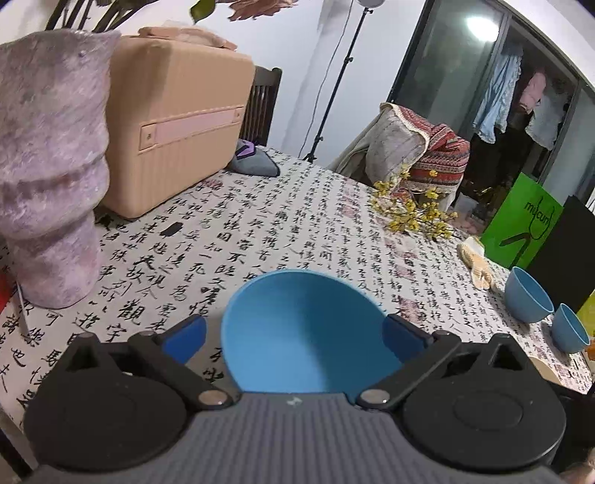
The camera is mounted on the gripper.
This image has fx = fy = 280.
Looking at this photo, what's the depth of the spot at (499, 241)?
About 26.3 inches.
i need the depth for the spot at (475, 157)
About 123.2 inches.
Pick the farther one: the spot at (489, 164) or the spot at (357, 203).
The spot at (489, 164).
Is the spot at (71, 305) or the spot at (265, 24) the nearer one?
The spot at (71, 305).
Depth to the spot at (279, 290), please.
About 10.1 inches.
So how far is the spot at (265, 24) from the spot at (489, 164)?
About 147.4 inches.
